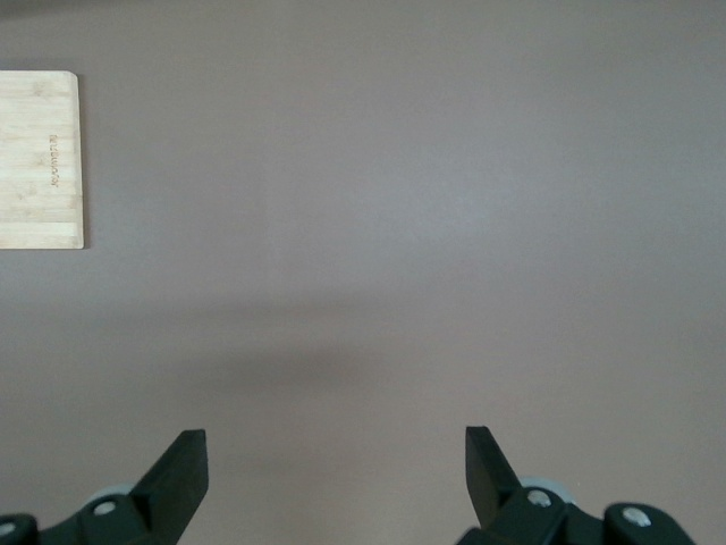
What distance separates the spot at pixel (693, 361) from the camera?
60.8 centimetres

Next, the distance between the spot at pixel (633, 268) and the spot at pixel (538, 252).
13.4 centimetres

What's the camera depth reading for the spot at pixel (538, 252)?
60.4 centimetres

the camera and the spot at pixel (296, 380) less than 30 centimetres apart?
No

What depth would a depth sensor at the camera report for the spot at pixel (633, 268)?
60.3 centimetres

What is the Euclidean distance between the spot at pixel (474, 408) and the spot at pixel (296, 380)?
25.5 centimetres

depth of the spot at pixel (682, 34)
58.3 centimetres

